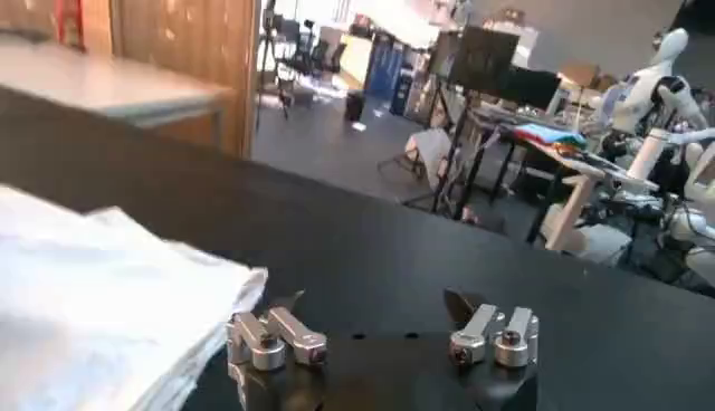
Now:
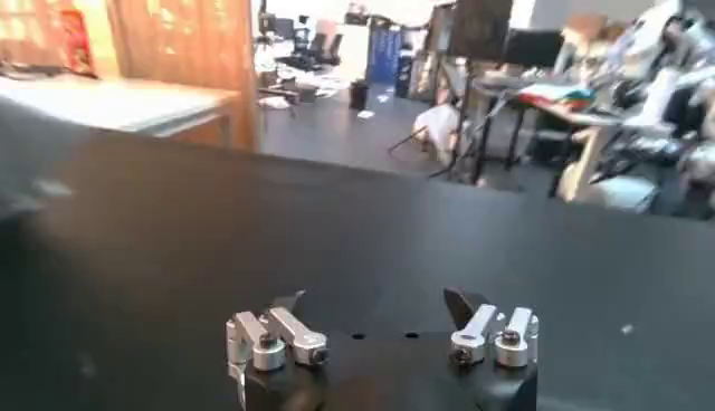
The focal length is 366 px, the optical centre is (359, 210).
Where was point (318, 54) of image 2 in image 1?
[320, 60]
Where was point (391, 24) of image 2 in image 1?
[395, 41]
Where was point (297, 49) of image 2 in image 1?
[299, 53]
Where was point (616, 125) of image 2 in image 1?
[604, 175]
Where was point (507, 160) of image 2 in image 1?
[494, 191]
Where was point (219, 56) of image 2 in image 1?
[220, 48]
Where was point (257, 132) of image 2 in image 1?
[248, 131]
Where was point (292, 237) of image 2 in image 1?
[273, 263]
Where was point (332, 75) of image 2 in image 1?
[331, 83]
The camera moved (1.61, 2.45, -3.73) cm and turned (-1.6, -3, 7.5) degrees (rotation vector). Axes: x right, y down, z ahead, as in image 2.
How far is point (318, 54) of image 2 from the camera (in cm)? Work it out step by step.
In image 1: (320, 60)
Lens distortion: small
Corrected for the turn = (320, 60) rotated by (1.6, 3, -7.5) degrees = (319, 54)
Shift in x = 319 - 318 = 1 px, too small to triangulate
Depth: about 569.4 cm
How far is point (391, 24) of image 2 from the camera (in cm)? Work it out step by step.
In image 1: (395, 41)
Lens distortion: small
Corrected for the turn = (395, 41) rotated by (1.6, 3, -7.5) degrees = (391, 23)
Shift in y = 23 - 24 = -1 px, too small to triangulate
Depth: about 545.4 cm
